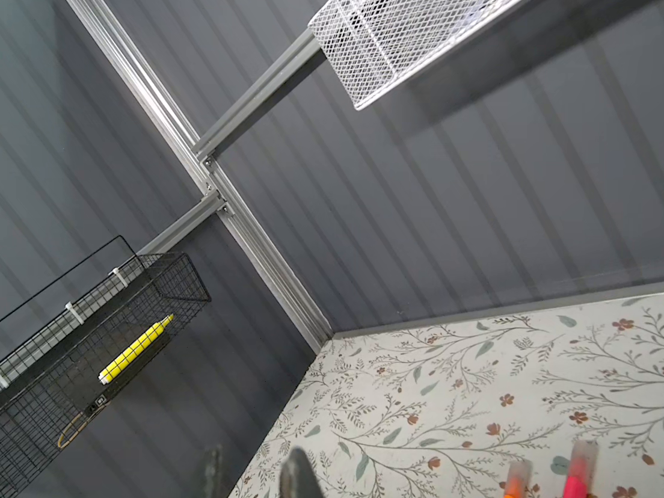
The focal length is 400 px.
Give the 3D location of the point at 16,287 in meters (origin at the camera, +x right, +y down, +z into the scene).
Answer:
(-0.476, 0.055, 0.534)

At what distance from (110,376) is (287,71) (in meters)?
0.47

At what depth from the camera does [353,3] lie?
425 mm

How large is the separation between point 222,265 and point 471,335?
0.46 meters

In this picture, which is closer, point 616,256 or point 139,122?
point 616,256

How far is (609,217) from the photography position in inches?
21.79

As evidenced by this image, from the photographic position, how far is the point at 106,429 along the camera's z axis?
0.58 m

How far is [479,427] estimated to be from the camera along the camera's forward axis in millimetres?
503

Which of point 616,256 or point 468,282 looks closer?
point 616,256

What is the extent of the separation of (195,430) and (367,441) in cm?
30.5

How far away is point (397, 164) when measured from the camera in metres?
0.64

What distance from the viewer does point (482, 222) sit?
2.068 ft

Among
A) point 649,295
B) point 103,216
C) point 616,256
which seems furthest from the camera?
point 103,216

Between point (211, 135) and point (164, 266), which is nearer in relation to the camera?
point (164, 266)

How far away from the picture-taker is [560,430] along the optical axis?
1.484 ft

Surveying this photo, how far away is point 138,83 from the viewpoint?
0.74 m

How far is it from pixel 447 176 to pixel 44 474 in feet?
2.28

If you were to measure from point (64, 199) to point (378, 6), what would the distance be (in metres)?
0.55

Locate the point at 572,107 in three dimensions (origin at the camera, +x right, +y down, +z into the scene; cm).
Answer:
(25.9, -14.8, 50.5)

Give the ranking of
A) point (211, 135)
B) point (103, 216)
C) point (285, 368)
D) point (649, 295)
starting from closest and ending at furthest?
point (649, 295) → point (103, 216) → point (211, 135) → point (285, 368)

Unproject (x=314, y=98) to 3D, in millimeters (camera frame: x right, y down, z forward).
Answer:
(-32, -221, 635)

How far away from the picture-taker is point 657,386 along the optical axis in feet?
1.45

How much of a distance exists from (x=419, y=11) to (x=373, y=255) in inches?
16.58
